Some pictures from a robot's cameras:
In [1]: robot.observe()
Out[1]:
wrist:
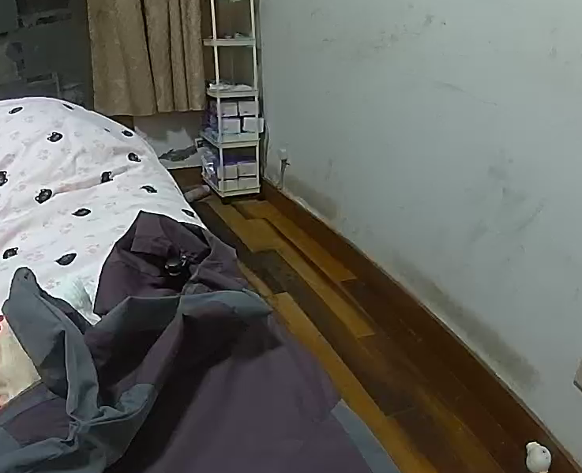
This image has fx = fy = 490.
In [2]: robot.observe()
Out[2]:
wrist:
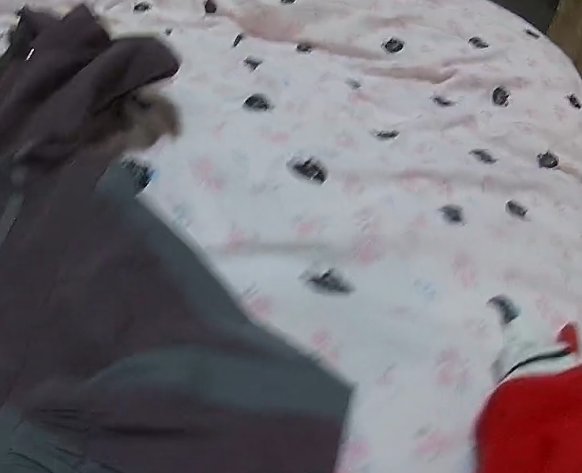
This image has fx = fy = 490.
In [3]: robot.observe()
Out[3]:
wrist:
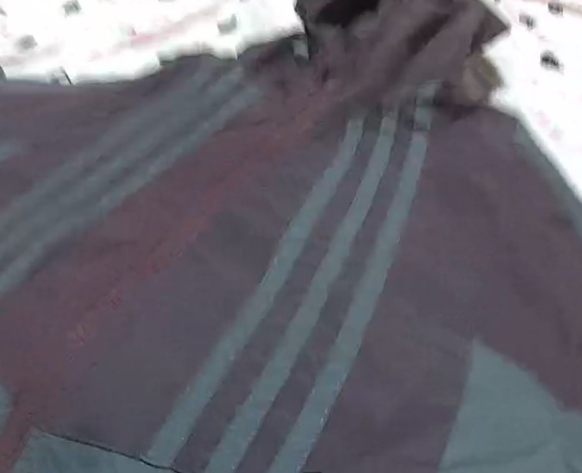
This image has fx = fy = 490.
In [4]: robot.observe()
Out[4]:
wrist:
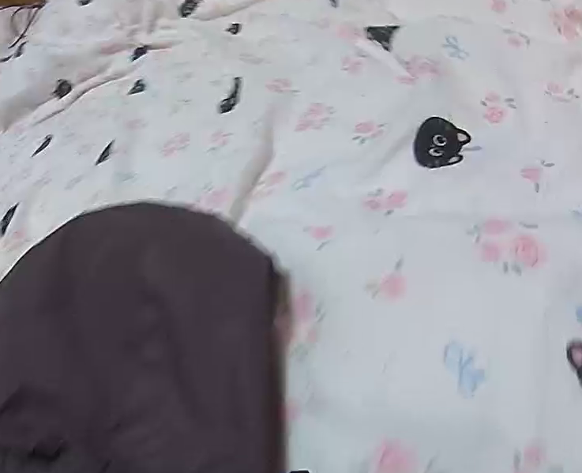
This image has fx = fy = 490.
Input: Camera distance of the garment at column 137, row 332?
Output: Around 0.19 metres.
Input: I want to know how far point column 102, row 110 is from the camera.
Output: Around 0.47 metres.
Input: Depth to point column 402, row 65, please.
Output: Around 0.27 metres.
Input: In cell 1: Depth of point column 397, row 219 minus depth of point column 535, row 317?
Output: Around 0.46 metres.
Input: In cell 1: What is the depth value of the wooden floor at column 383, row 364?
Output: Around 1.28 metres.
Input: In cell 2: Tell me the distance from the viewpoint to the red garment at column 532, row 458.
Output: Around 0.21 metres.
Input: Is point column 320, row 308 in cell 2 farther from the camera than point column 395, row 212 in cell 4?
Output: Yes.
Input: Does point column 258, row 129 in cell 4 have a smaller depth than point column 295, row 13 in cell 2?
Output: Yes.
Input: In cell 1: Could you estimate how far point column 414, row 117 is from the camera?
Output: Around 1.31 metres.
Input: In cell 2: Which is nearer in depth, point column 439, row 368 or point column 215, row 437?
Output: Point column 215, row 437.
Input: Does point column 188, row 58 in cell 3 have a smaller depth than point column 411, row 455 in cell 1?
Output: Yes.
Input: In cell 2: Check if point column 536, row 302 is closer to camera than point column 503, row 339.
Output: No.
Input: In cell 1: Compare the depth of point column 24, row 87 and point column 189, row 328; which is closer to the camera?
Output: Point column 189, row 328.
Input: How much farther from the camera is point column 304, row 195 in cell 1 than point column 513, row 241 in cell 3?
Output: 1.76 metres.
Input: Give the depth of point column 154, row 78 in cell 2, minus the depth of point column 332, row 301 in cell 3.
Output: 0.14 metres.
